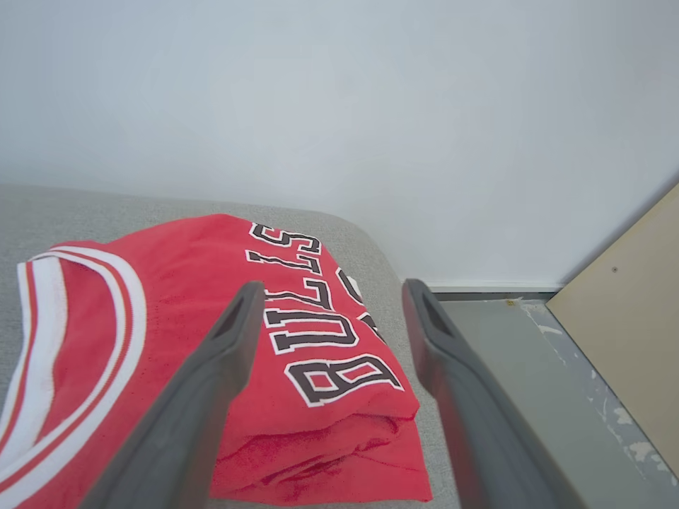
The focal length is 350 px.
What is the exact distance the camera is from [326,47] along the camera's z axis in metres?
0.41

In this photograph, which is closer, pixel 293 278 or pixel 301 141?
pixel 293 278

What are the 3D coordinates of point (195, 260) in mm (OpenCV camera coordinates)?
(-83, 3, 202)

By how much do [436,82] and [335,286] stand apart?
14.12 inches

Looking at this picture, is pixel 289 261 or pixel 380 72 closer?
pixel 289 261

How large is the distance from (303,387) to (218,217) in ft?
0.42

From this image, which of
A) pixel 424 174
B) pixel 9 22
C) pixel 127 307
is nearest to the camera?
pixel 127 307

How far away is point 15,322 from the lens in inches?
7.61

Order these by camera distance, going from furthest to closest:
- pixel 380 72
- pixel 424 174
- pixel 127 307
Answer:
pixel 424 174
pixel 380 72
pixel 127 307

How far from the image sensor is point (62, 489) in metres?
0.12

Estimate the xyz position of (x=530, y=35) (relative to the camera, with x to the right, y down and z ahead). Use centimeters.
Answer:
(24.2, -27.8, 45.1)

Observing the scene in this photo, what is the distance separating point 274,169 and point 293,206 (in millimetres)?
69

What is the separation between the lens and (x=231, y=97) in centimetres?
42.1

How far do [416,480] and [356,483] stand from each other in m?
0.04

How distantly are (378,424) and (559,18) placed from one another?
535mm

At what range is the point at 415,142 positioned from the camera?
0.53 metres

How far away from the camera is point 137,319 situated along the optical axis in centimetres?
17.1

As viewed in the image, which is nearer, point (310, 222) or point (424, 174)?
point (310, 222)

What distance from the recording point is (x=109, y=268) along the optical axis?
19.0 centimetres

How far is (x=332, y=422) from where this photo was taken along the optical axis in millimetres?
167

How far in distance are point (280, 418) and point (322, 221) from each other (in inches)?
10.98

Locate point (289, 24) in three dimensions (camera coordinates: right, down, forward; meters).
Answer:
(-0.054, -0.246, 0.388)

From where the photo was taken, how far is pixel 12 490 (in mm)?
121
